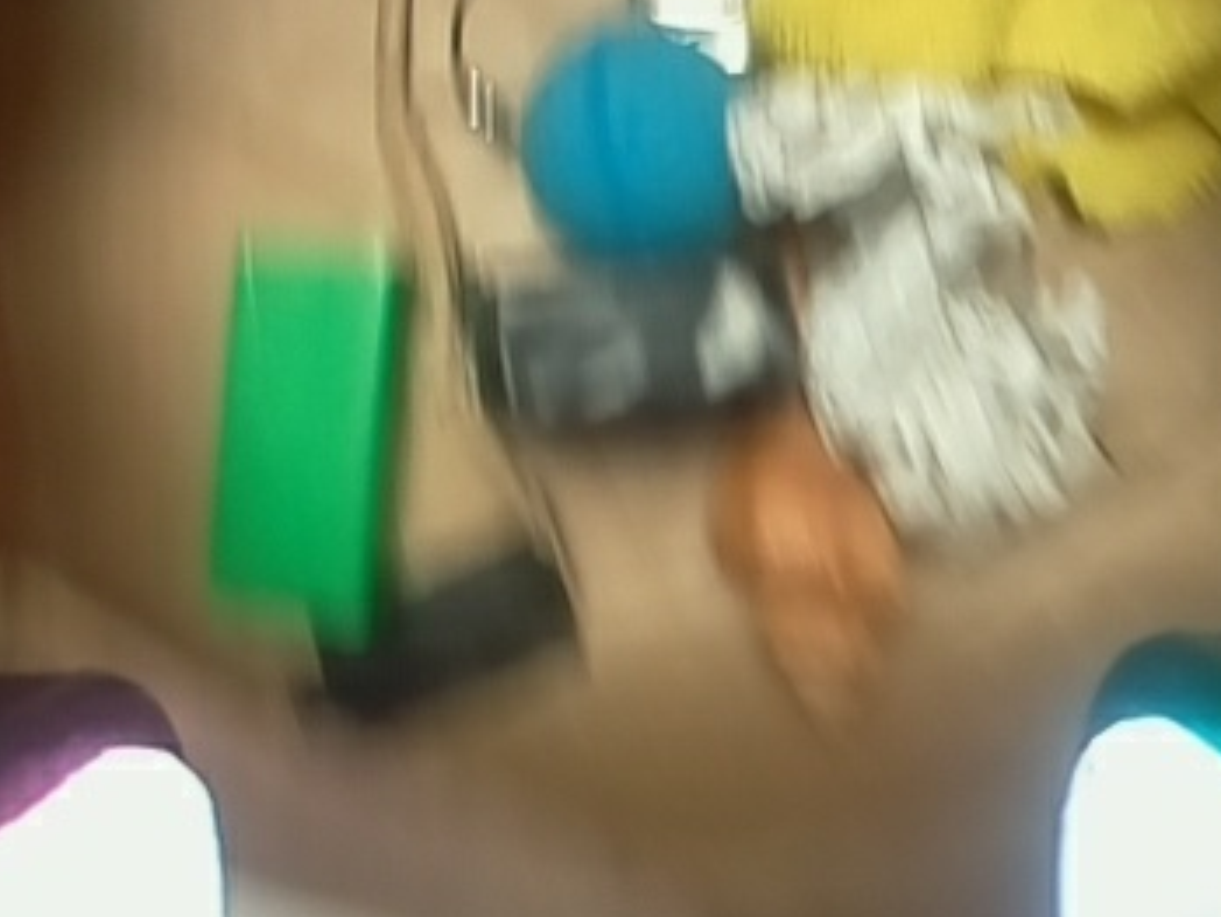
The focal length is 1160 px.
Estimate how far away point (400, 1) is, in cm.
22.7
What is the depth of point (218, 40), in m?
0.229
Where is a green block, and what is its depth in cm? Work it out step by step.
Position in the image: (320, 320)
Edge pixels: (293, 617), (324, 247)
Span in the image = sqrt((324 - 293)^2 + (617 - 247)^2) = 371 px
Real span: about 6.6 cm
Depth = focal length * real span / span in the image = 1160 * 6.6 / 371 = 20.6 cm
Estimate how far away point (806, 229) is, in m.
0.190
